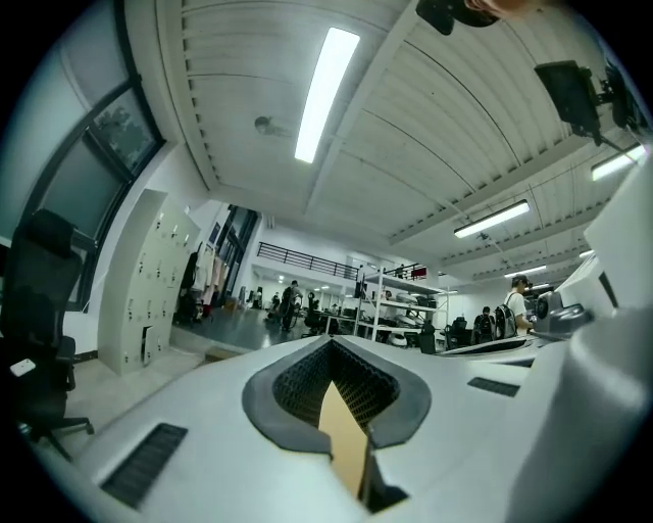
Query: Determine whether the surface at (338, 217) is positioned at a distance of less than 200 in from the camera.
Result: Yep.
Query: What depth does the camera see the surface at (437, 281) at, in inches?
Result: 129.3
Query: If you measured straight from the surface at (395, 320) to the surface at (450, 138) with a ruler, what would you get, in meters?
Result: 2.704
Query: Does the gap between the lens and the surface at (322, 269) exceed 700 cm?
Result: Nope.
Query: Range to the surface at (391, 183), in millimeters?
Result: 1785
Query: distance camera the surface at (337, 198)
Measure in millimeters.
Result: 2287
